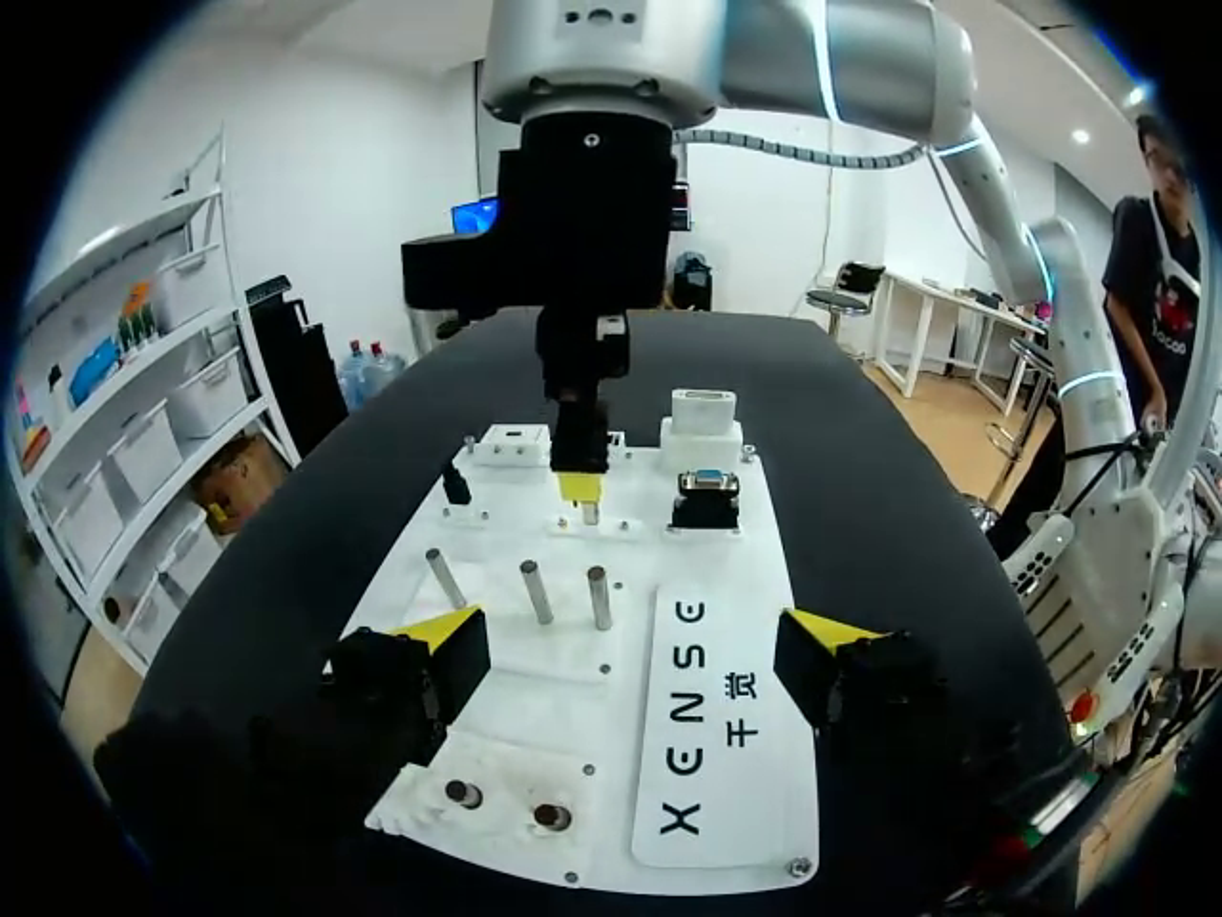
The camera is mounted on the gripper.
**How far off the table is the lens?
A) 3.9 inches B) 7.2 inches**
B

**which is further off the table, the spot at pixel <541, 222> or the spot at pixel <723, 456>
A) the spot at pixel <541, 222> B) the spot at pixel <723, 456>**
A

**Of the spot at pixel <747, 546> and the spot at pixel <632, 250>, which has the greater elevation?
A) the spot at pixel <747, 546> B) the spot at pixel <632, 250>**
B

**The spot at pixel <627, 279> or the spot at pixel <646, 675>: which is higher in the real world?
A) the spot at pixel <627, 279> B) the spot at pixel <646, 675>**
A

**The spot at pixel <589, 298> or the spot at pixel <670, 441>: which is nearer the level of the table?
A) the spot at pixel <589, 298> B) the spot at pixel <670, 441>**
B

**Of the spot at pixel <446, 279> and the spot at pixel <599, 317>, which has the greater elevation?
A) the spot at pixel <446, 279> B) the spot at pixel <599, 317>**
A

